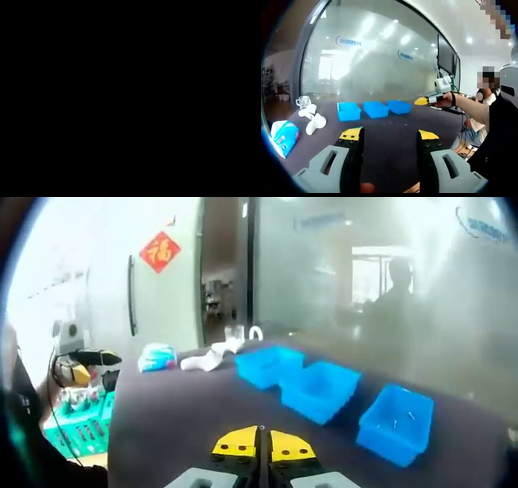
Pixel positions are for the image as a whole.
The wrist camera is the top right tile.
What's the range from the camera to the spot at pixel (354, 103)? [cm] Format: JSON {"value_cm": 49.3}
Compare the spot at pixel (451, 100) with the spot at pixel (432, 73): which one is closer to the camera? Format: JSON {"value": "spot at pixel (451, 100)"}
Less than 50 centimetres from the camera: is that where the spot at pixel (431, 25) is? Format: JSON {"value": false}
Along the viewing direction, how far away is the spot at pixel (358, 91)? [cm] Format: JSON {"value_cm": 69.8}
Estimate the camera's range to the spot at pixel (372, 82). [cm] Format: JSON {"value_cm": 75.7}
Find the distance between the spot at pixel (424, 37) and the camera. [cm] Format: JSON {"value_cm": 107.7}
